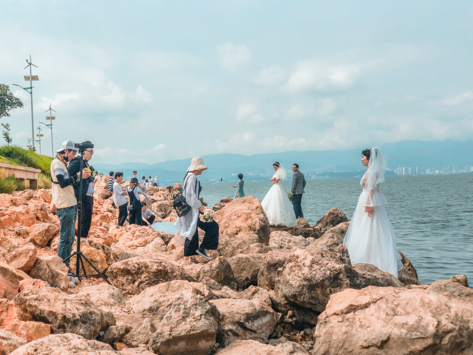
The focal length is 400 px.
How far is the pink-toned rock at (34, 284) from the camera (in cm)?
461.3
